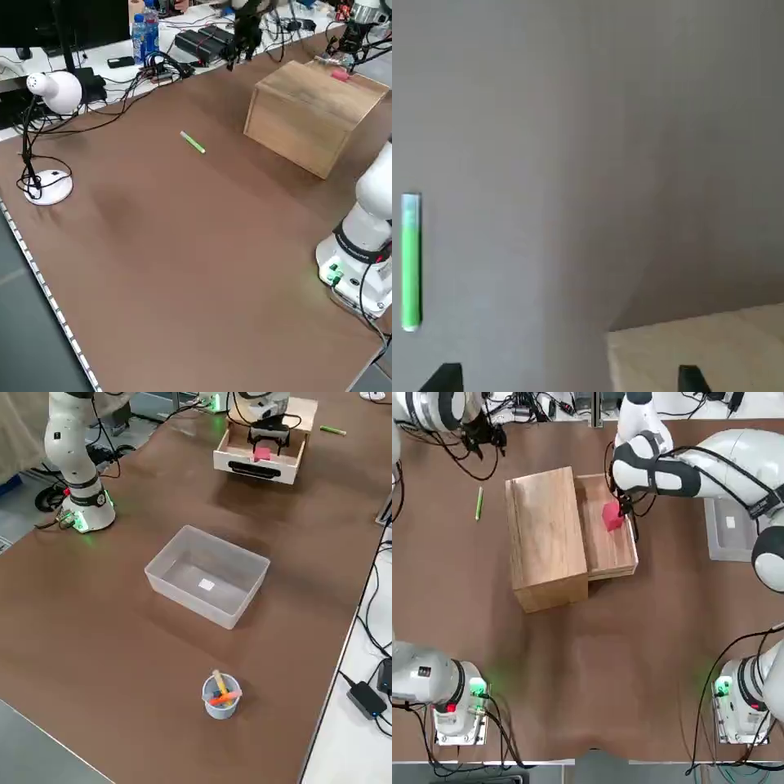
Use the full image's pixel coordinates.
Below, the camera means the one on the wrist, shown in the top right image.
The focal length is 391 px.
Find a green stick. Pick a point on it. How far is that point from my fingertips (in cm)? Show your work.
Where the fingertips would meet: pixel (572, 372), depth ≈ 15.6 cm
Green stick: pixel (411, 262), depth ≈ 36.5 cm
Ahead = object depth - fingertip depth = 36.5 - 15.6 = 20.9 cm
Right of the fingertips ≈ -16.3 cm
Down from the fingertips ≈ -3.6 cm
Total distance = √(ahead² + right² + down²) = √(20.9² + (-16.3)² + (-3.6)²) = 26.7 cm
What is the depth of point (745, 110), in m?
0.369
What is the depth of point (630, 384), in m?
0.273
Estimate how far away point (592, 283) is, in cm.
37.7
